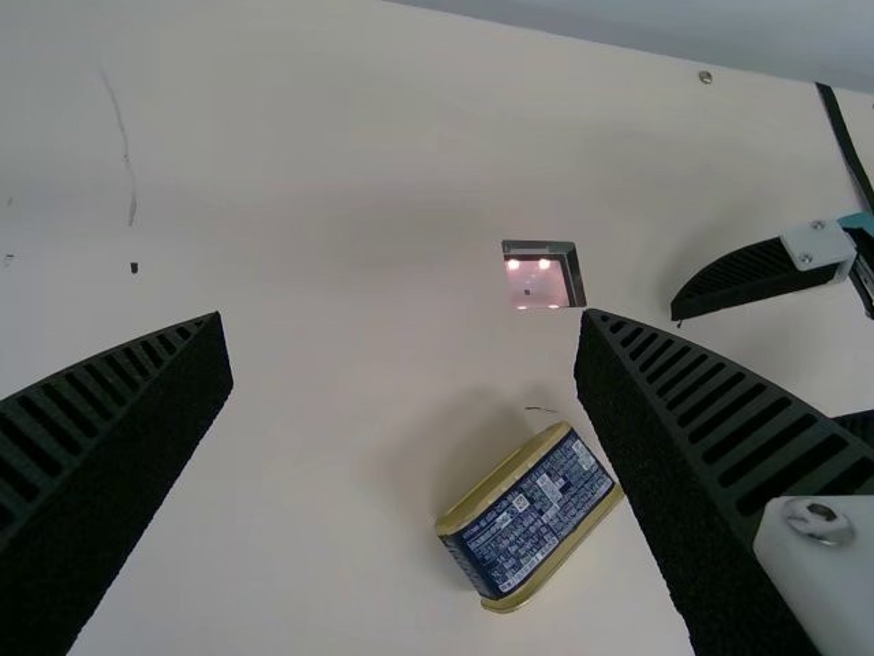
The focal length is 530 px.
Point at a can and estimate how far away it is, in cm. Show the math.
Position in the image: (523, 520)
Endpoints: (466, 575), (596, 460)
Apparent span = sqrt((596 - 466)^2 + (575 - 460)^2) = 174 px
True span: about 9.3 cm
Depth = focal length * true span / apparent span = 530 * 9.3 / 174 = 28.3 cm
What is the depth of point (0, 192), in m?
0.280
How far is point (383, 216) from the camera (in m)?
0.354
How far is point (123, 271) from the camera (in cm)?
29.0
